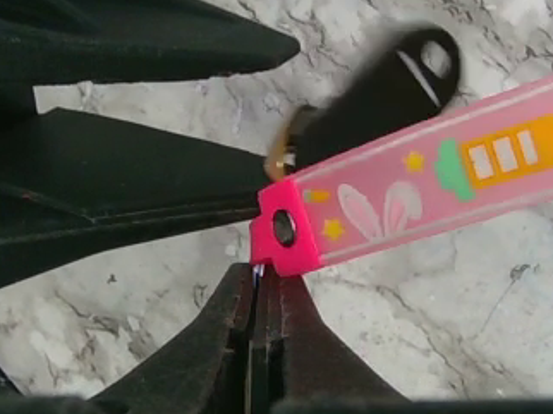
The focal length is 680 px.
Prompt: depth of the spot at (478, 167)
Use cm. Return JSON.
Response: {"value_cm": 11}

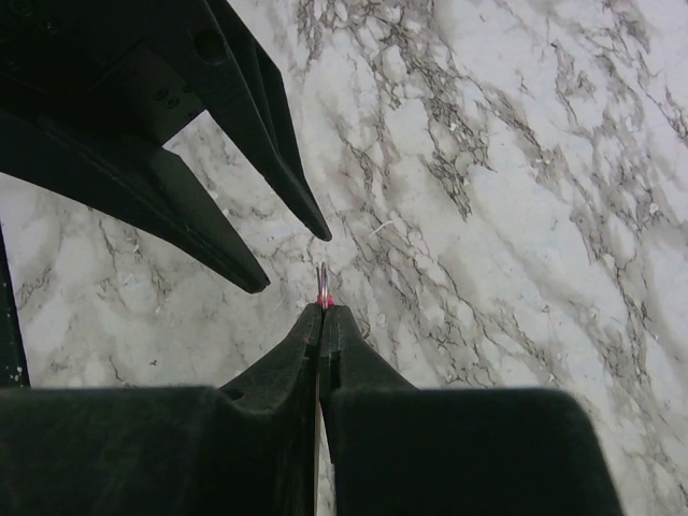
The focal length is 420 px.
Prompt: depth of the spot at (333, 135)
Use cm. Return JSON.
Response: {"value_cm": 38}

